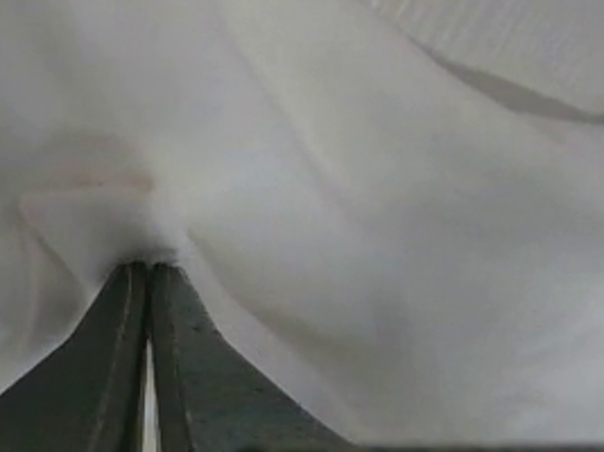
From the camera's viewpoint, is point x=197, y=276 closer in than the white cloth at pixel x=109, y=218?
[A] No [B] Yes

A

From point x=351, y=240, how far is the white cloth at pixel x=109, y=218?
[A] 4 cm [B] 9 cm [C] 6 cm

C

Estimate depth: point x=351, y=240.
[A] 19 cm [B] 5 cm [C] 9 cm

A

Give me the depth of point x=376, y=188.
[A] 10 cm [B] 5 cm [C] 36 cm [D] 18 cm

D

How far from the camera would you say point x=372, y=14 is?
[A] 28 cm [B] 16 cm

B

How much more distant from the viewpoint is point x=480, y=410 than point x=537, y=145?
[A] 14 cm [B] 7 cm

B

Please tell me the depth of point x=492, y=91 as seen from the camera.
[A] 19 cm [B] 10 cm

A

